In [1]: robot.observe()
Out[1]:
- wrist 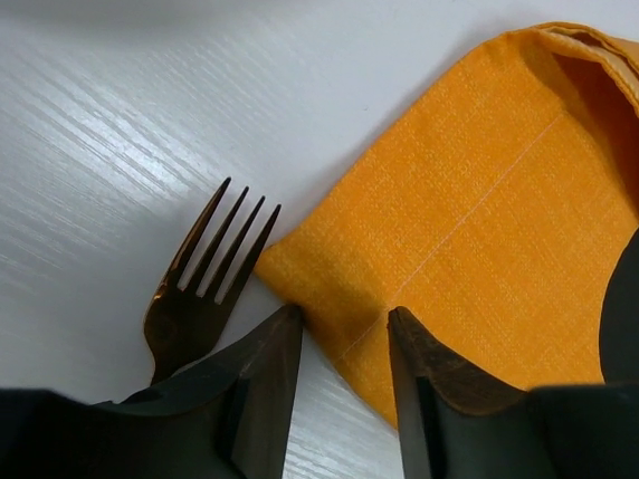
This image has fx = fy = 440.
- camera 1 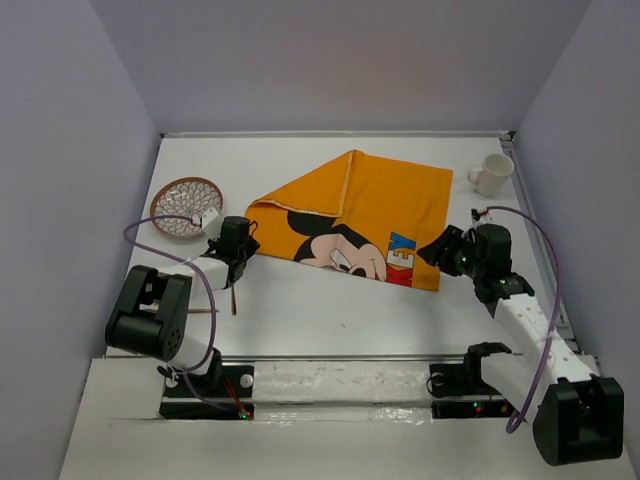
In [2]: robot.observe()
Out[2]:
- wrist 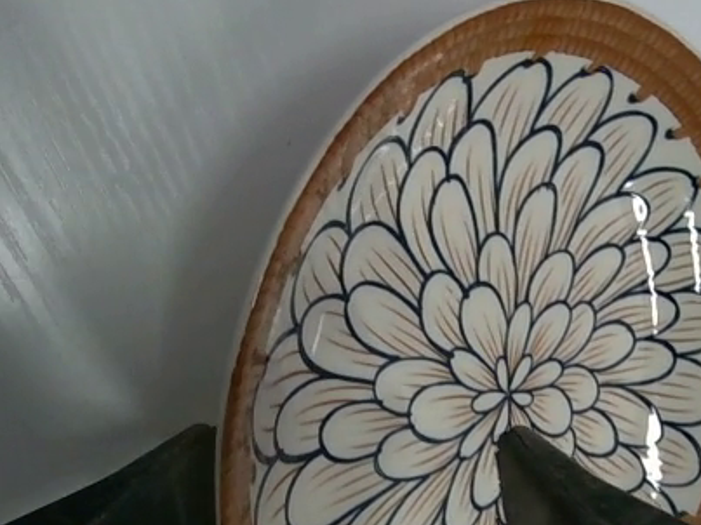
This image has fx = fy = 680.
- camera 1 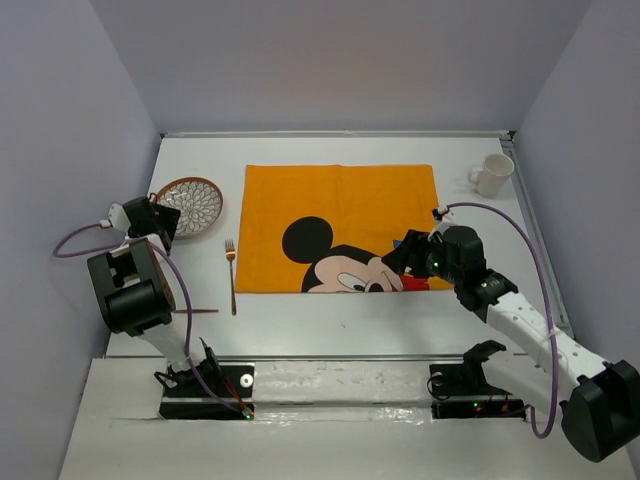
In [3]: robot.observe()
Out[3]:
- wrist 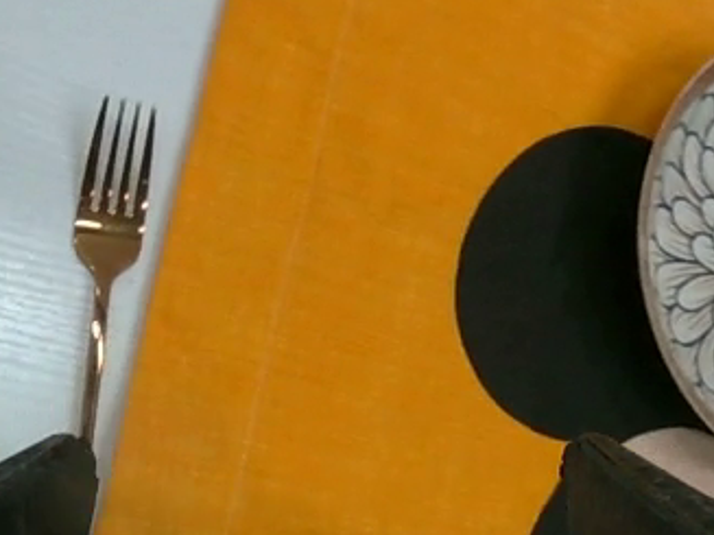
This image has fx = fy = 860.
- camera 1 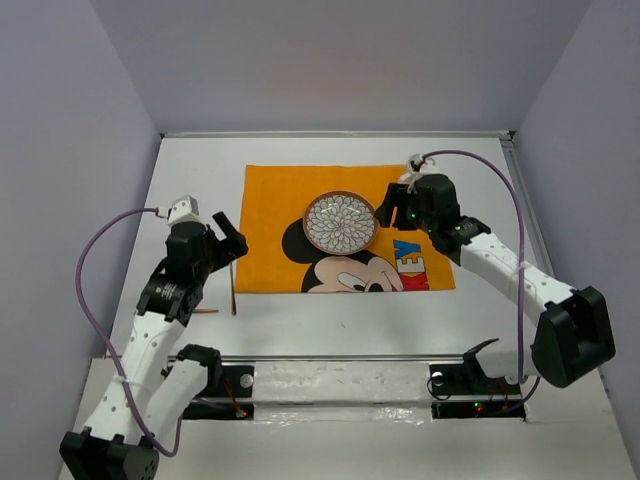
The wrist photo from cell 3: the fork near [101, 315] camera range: 11.7 inches
